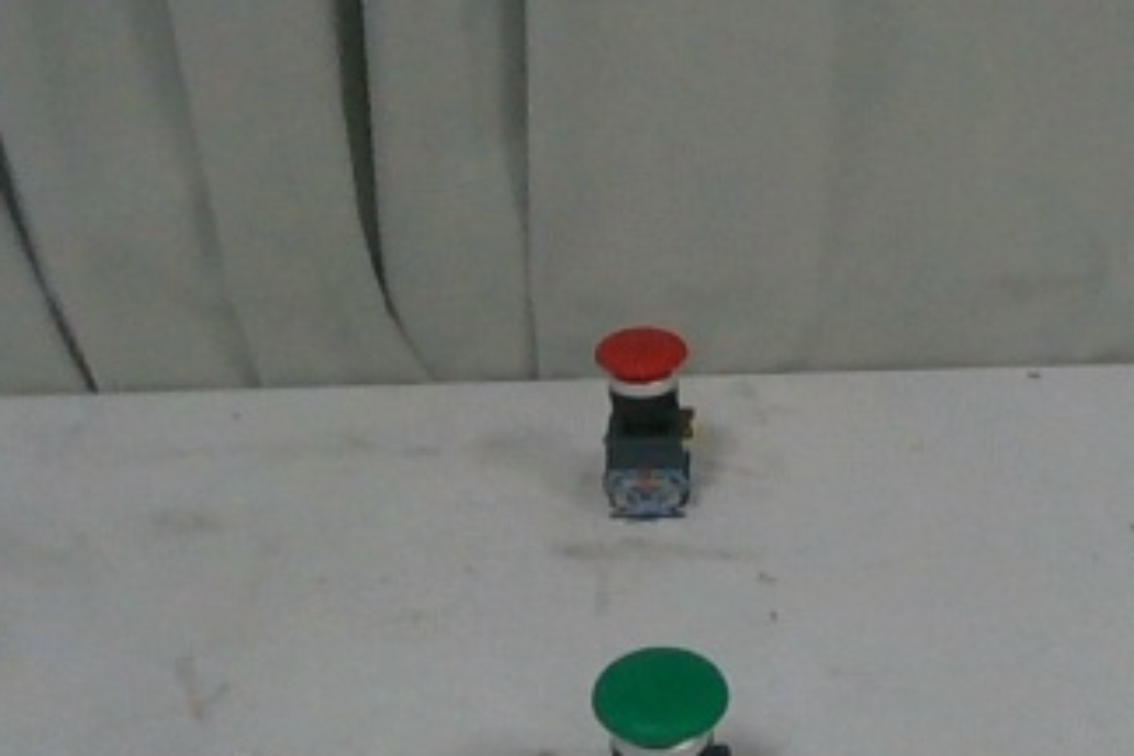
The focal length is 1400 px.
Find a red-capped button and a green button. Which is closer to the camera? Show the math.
Red-capped button: pixel (645, 351), depth ≈ 57.5 cm
Green button: pixel (659, 698), depth ≈ 39.2 cm
Depths: 39.2 < 57.5
Closer: green button
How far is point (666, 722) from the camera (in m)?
0.385
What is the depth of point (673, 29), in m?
0.594
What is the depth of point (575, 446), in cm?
66.1
